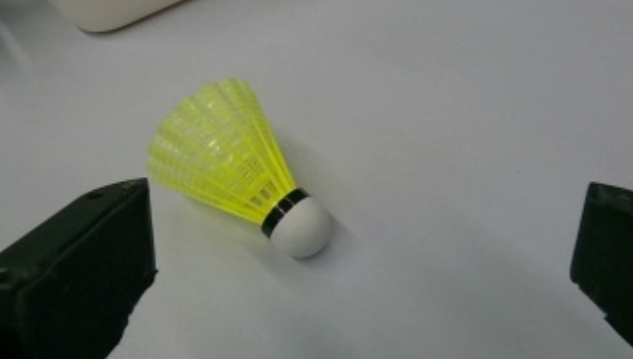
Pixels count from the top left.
The shuttlecock or the spot at pixel (324, 148), farther from camera? Answer in a sentence.
The spot at pixel (324, 148), it's more distant.

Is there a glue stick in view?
No.

